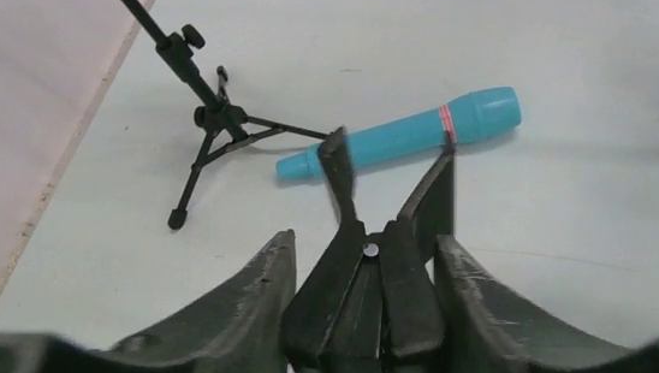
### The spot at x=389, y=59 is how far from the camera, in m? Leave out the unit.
0.557

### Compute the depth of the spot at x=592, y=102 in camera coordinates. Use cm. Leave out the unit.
46.3

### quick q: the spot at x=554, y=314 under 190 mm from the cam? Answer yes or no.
no

